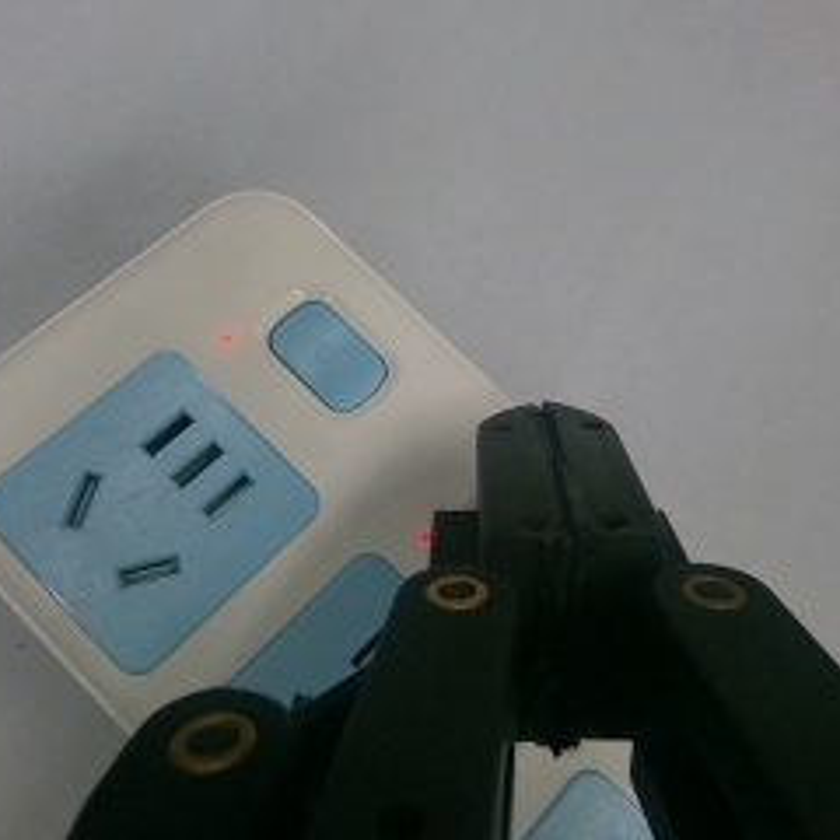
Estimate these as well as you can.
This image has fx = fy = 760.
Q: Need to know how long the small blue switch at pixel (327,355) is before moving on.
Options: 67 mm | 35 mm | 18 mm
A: 18 mm
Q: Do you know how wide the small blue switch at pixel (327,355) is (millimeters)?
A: 11 mm.
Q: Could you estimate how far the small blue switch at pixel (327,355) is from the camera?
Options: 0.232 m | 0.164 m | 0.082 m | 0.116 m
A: 0.116 m
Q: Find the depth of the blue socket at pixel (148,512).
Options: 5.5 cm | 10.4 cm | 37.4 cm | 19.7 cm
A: 10.4 cm
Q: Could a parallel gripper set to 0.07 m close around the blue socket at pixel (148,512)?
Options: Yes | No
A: Yes
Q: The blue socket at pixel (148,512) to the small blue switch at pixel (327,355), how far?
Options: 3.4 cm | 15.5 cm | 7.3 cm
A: 3.4 cm
